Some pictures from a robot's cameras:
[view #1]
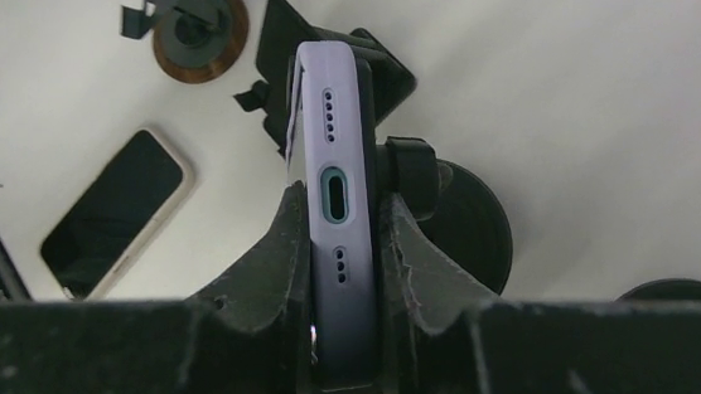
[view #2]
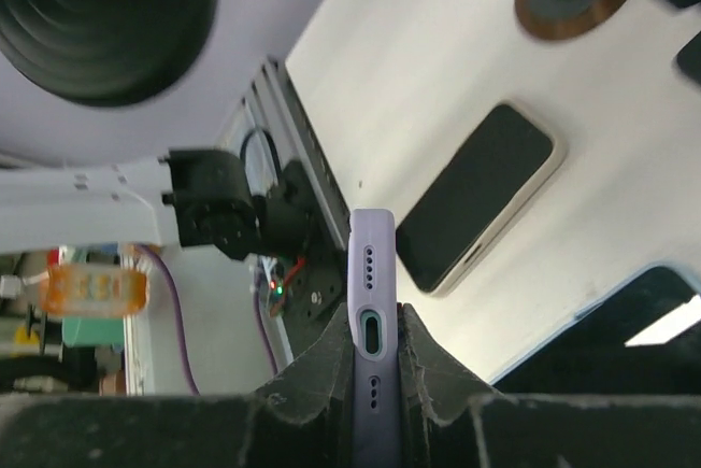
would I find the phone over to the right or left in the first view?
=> left
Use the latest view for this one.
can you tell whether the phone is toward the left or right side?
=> right
